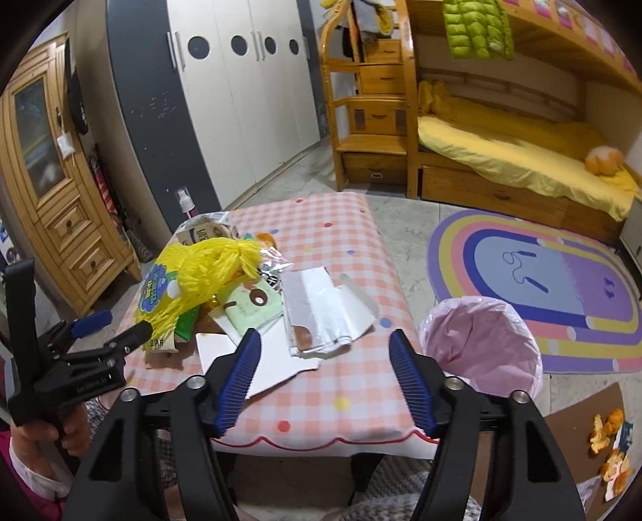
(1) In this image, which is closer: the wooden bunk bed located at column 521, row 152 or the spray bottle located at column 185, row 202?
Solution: In this photo, of the wooden bunk bed located at column 521, row 152 and the spray bottle located at column 185, row 202, the one closer to the camera is the spray bottle.
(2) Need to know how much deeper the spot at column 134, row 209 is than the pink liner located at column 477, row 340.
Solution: The front-to-back separation from the pink liner located at column 477, row 340 back to the spot at column 134, row 209 is 605 millimetres.
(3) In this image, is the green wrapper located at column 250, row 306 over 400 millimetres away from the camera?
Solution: No
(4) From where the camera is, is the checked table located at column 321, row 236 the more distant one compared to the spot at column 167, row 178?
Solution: No
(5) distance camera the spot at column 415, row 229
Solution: Judging by eye, the spot at column 415, row 229 is 1082 millimetres from the camera.
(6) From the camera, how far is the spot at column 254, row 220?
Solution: Measured from the camera, the spot at column 254, row 220 is 484 millimetres away.
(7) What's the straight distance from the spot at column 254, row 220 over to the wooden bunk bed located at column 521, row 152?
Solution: The distance separating the spot at column 254, row 220 and the wooden bunk bed located at column 521, row 152 is roughly 1430 millimetres.
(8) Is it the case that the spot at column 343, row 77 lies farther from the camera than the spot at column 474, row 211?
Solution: Yes
